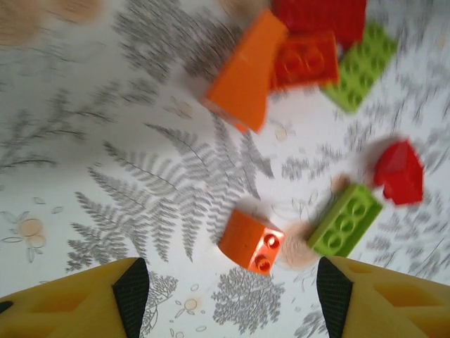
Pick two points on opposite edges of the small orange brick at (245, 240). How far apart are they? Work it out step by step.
Physical size ≈ 4.1 cm
Edges: (224, 231), (277, 254)
Size in the image = √((277 - 224)² + (254 - 231)²) = 58 px
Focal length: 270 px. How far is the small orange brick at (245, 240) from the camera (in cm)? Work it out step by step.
Distance = focal length · physical size / size in the image = 270 · 4.1 / 58 = 19.1 cm
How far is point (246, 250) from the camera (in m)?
0.183
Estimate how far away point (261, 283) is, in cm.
21.6
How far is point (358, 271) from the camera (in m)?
0.077
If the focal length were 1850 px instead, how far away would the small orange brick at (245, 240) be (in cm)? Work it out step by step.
Distance = focal length · physical size / size in the image = 1850 · 4.1 / 58 = 130.8 cm
